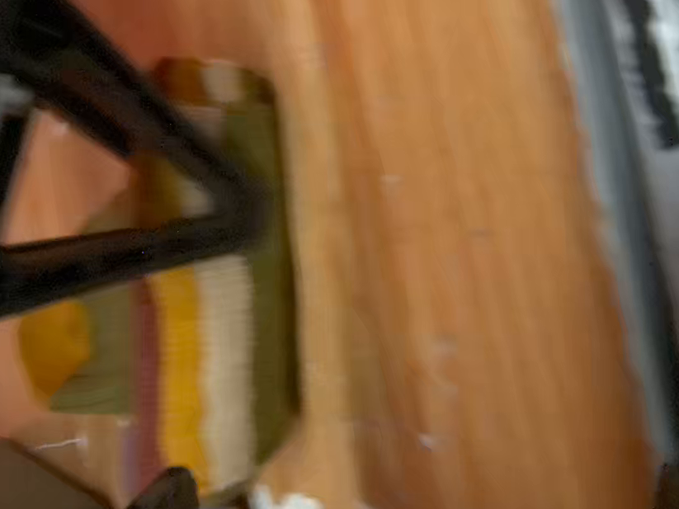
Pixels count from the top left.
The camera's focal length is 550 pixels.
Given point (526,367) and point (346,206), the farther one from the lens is point (346,206).
